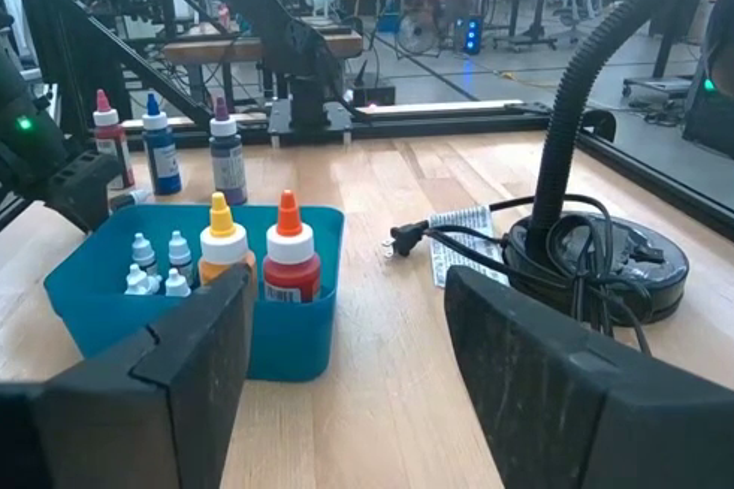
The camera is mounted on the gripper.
How wide is the red-capped bottle at (293, 263) from the gripper's point of view? Give it in mm.
25 mm
What's the camera depth reading for the teal tray at (100, 314)? Give it in mm.
285 mm
Length of the red-capped bottle at (293, 263) (longest side)? Give it in mm.
62 mm
What is the true 3D distance from the red-capped bottle at (293, 263) to the teal tray at (100, 314)? Give it in mm.
119 mm
